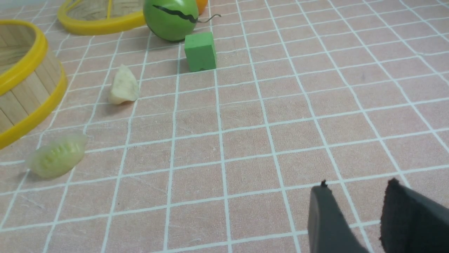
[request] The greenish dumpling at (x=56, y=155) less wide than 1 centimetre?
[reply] No
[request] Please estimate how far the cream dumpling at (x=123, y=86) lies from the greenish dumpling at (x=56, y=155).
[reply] 11.4 centimetres
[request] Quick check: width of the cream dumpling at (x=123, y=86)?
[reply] 3.2 centimetres
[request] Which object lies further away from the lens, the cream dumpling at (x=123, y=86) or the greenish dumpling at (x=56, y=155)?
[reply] The cream dumpling
